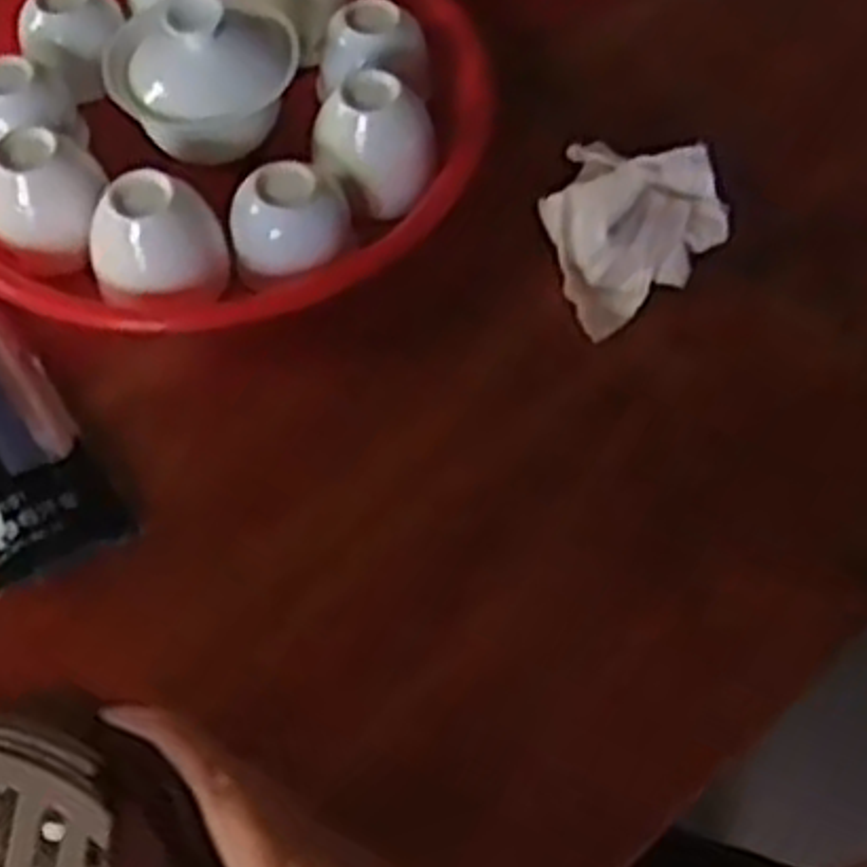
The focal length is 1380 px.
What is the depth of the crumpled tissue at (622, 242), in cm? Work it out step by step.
Endpoints: (598, 142), (598, 342)
Real span: about 8.4 cm
Span in pixels = 342 - 142 = 200 px
Depth = focal length * real span / span in pixels = 1380 * 8.4 / 200 = 58.0 cm
